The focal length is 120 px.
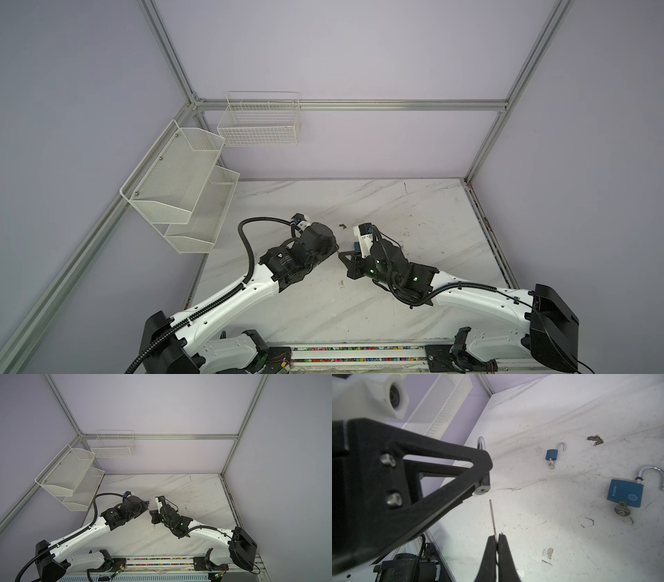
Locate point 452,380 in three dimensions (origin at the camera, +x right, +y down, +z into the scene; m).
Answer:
(-0.189, -0.380, 0.505)

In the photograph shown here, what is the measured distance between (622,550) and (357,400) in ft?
1.125

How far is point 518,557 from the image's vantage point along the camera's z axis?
0.812 feet

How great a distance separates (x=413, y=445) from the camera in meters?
0.071

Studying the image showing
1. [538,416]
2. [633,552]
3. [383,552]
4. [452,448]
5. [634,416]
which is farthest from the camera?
[538,416]

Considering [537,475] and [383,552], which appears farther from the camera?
[537,475]

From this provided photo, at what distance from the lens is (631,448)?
0.714ft

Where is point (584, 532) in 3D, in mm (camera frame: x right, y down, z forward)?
(157, 95, 206)

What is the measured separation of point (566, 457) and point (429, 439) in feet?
0.963

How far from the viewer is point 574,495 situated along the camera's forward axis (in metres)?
0.237

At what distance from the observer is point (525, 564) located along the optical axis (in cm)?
23.5

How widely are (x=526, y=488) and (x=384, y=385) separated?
287 mm

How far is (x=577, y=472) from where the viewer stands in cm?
25.1

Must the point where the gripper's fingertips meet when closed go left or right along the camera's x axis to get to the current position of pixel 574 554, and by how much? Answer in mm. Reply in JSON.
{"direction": "right", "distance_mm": 137}

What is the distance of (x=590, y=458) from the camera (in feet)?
0.819

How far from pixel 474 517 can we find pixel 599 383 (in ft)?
1.619

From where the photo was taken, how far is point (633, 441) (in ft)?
0.724

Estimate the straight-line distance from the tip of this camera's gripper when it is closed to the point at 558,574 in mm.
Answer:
190

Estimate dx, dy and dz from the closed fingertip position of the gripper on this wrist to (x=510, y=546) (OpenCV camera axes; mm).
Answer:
(34, 102, 172)

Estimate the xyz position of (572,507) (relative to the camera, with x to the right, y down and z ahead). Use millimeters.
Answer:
(152, 61, 231)

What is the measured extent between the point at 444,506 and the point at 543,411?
425mm

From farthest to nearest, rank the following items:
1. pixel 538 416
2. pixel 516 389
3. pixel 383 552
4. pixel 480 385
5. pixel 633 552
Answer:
pixel 480 385 > pixel 516 389 > pixel 538 416 > pixel 633 552 > pixel 383 552

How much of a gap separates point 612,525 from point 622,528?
1.1 centimetres

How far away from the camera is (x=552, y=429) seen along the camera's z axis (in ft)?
1.095

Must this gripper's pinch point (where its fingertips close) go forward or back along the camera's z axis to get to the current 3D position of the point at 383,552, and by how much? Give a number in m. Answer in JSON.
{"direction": "back", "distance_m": 0.046}

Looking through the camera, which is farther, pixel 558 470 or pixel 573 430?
pixel 573 430

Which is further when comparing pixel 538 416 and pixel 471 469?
pixel 538 416
